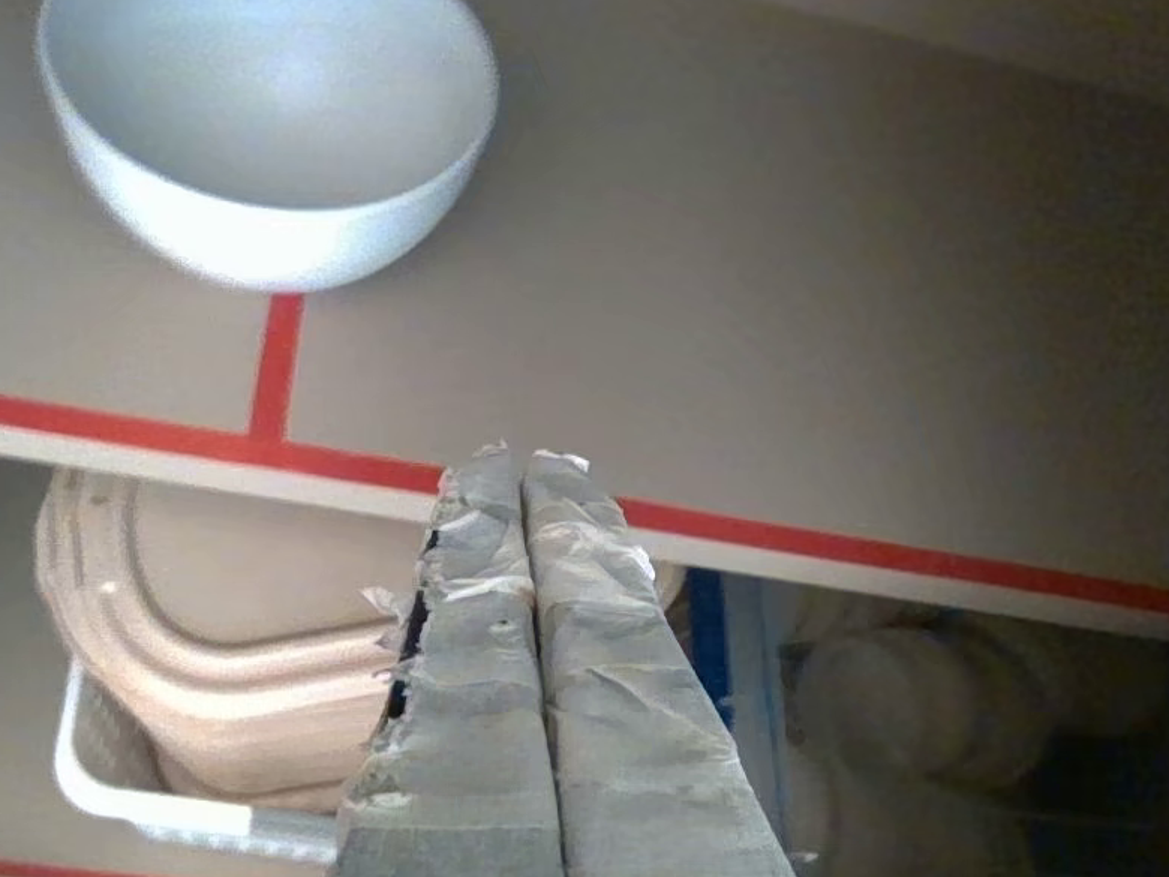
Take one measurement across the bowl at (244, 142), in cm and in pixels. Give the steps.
Real size ~ 10.3 cm
Opposite edges: (66, 142), (484, 142)
Apparent size = 484 - 66 = 418 px
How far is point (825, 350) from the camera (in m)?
0.325
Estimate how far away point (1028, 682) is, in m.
0.536
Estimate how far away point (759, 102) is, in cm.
37.0
